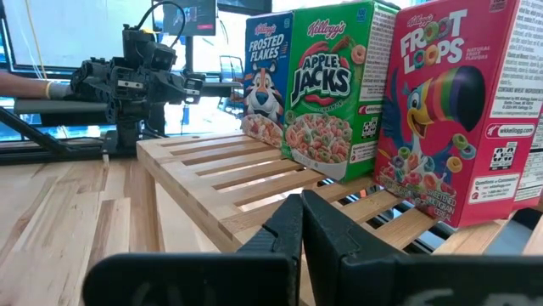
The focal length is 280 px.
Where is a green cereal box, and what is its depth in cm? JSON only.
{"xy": [342, 32], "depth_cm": 18.0}
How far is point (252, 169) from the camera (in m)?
0.21
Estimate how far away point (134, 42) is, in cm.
55.3
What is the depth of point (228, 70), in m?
3.63
